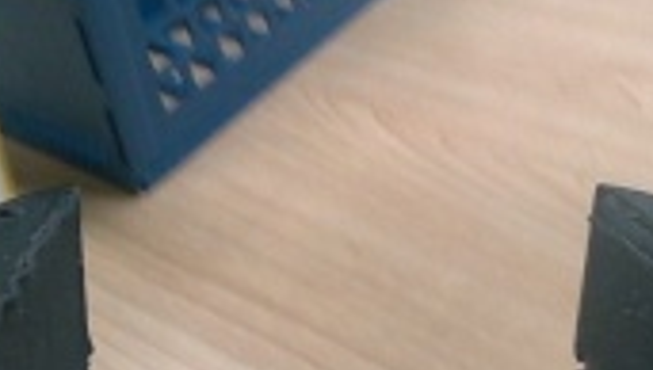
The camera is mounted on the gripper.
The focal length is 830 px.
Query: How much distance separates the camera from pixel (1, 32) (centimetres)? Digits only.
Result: 30
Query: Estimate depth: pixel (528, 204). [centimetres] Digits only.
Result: 29
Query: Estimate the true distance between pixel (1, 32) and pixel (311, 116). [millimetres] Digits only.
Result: 123
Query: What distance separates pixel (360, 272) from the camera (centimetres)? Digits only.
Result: 27
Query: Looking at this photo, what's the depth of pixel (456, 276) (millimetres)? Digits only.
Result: 264
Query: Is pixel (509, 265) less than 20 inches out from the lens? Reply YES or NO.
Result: YES
